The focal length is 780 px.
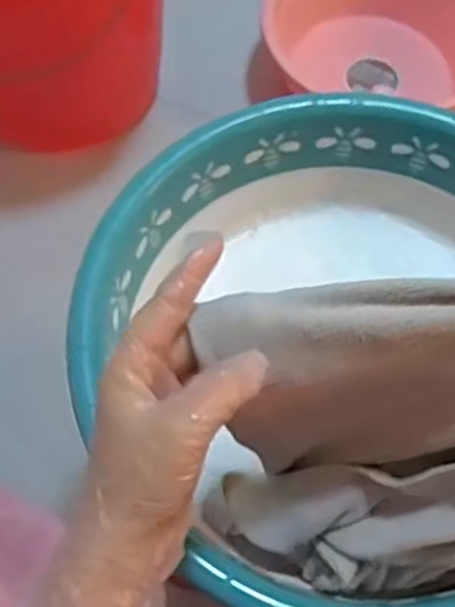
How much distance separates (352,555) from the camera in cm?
44.4

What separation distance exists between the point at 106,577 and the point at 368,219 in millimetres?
389

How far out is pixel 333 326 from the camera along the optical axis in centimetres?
36.4

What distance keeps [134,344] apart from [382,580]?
0.735 feet

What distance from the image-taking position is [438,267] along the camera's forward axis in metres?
0.59

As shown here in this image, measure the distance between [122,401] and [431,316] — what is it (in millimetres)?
148

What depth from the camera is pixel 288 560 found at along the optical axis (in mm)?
483

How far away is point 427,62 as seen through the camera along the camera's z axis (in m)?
1.07

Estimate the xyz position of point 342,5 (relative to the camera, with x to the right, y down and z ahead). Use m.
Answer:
(0.156, -0.402, 1.064)

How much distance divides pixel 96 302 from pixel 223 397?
0.638 feet

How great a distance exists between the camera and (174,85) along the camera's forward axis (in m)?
2.08

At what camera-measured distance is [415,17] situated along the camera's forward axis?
3.457ft

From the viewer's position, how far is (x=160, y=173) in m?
0.54

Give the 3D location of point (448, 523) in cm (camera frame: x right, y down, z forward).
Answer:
(12.1, 12.0, 41.8)

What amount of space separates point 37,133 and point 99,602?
0.86 metres

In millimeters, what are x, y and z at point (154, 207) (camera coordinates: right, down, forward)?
(-51, -67, 548)

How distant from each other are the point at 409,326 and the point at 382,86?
0.79 metres

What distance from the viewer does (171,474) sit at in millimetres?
319
